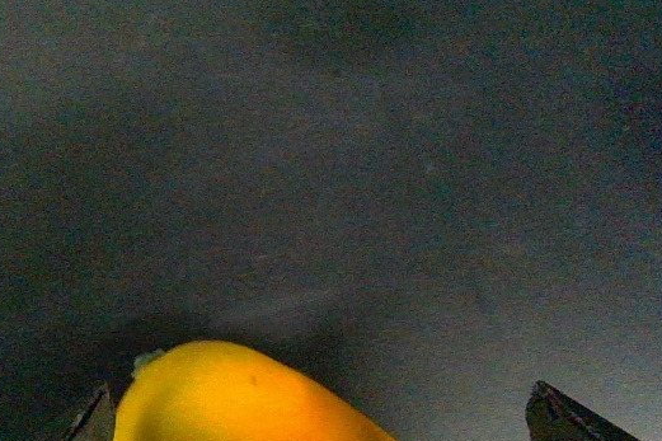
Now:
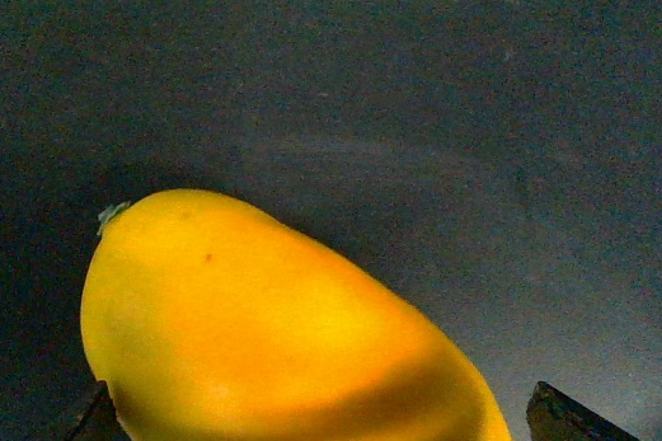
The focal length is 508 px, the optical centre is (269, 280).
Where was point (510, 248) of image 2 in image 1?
[478, 350]
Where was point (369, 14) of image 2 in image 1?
[291, 173]
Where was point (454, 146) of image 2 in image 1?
[399, 269]
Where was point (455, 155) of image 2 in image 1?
[402, 277]
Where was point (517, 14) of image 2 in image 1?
[429, 132]
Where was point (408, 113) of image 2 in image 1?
[348, 251]
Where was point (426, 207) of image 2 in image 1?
[386, 334]
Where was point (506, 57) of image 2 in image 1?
[428, 174]
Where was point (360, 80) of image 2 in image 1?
[297, 234]
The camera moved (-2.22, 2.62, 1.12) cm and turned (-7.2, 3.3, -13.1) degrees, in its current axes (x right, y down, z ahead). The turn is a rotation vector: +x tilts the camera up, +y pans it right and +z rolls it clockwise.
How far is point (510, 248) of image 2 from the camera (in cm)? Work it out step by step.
Same point in image 1: (478, 350)
Lens distortion: small
With the camera's turn undone = (478, 350) rotated by (7.2, -3.3, 13.1) degrees = (429, 326)
Shift in x = 429 - 510 = -81 px
Pixels from centre = 429 - 269 = 160 px
Depth = (focal length × move right - pixels from centre × move ahead) / shift = (508 × (-2.22) - 160 × 1.12) / (-81) = (-1127.76 - 179.2) / (-81) = -1306.96 / (-81) = 16.1 cm
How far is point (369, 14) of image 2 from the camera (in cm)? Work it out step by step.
Same point in image 1: (291, 173)
Lens distortion: small
With the camera's turn undone = (291, 173) rotated by (7.2, -3.3, 13.1) degrees = (294, 110)
Shift in y = 110 - 14 = 96 px
Pixels from centre = 110 - 280 = -170 px
Depth = (focal length × move down - pixels from centre × move ahead) / shift = (508 × 2.62 - (-170) × 1.12) / 96 = (1330.96 - (-190.4)) / 96 = 1521.36 / 96 = 15.8 cm
